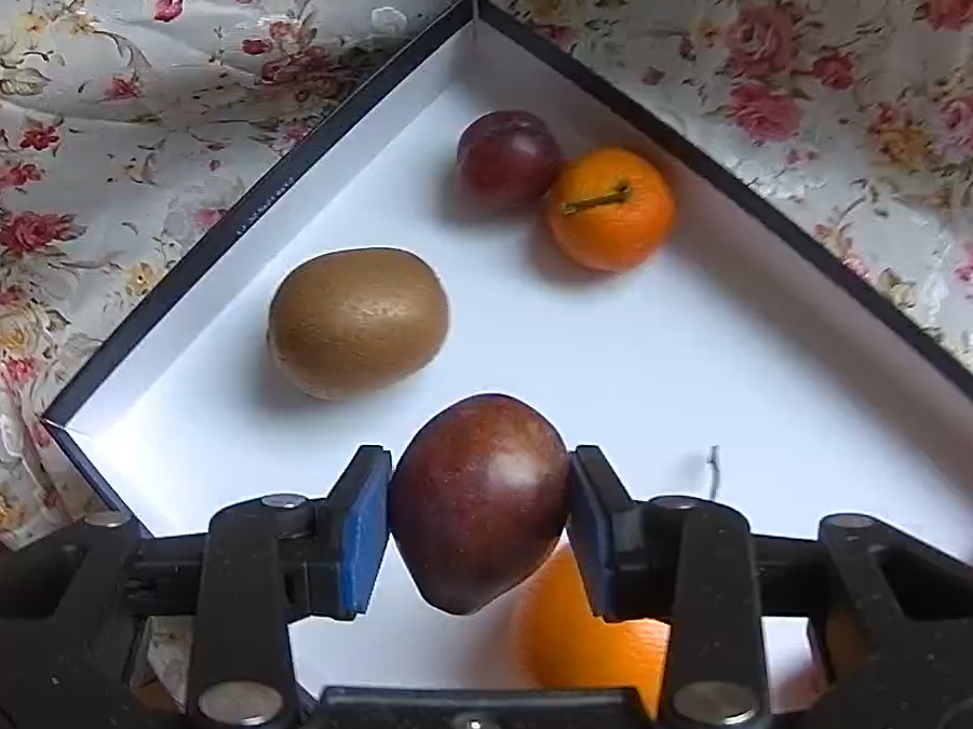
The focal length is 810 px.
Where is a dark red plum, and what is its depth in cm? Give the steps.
Pixel: (481, 503)
Endpoints: (399, 547), (566, 446)
Size in the image = √((566 − 399)² + (547 − 446)²) = 195 px
Physical size ≈ 3.3 cm
Depth = focal length × physical size ÷ size in the image = 810 × 3.3 ÷ 195 = 13.7 cm
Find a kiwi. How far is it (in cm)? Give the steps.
Pixel: (359, 322)
Endpoints: (270, 350), (444, 290)
Size in the image = √((444 − 270)² + (350 − 290)²) = 184 px
Physical size ≈ 5.6 cm
Depth = focal length × physical size ÷ size in the image = 810 × 5.6 ÷ 184 = 24.7 cm
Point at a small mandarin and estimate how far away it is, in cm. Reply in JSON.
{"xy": [610, 208], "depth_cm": 25.8}
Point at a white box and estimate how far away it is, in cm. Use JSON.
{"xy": [691, 352], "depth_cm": 27.1}
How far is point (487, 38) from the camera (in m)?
0.289
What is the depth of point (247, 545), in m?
0.087
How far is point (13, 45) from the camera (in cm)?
20.6
